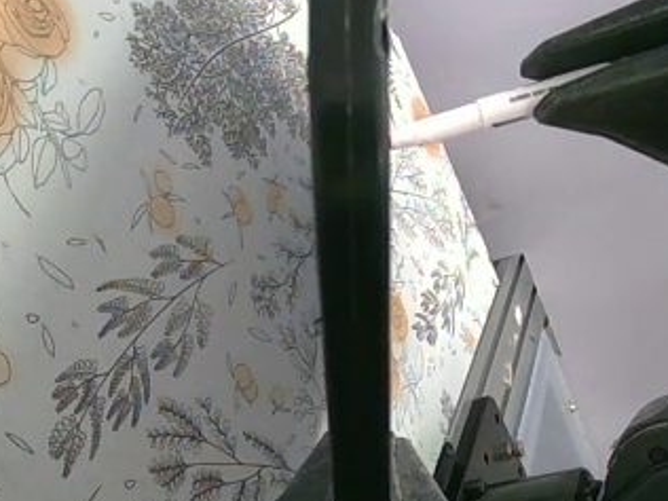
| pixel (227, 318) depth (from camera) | 28.2 cm |
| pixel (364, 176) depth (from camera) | 6.4 cm |
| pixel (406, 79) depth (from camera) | 54.4 cm |
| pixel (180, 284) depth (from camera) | 26.5 cm |
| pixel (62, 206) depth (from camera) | 23.2 cm |
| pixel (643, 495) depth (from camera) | 33.5 cm |
